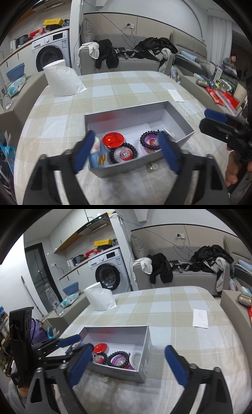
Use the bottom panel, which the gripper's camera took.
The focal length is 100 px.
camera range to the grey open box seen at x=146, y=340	0.163 m.
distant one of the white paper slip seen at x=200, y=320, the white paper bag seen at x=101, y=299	The white paper bag.
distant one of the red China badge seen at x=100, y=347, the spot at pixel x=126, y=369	The red China badge seen at x=100, y=347.
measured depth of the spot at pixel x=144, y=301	0.403 m.
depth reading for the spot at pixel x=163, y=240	1.179 m.
